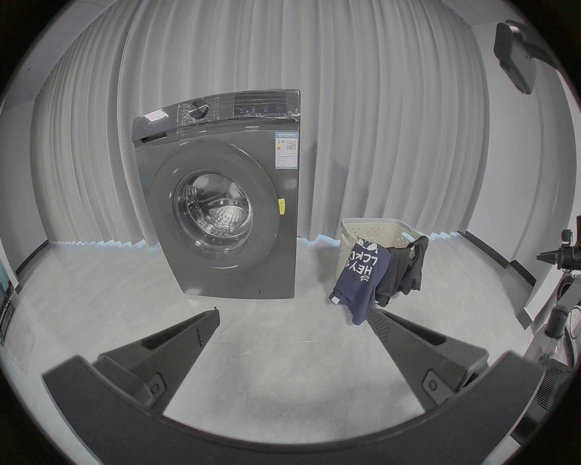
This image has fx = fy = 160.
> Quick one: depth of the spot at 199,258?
~607 millimeters.
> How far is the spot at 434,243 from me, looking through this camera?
~1226 millimeters.
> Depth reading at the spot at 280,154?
~438 millimeters.
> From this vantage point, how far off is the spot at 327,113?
~833 millimeters.
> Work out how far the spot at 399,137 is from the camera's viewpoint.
~871 millimeters.
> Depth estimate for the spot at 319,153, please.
~921 millimeters.
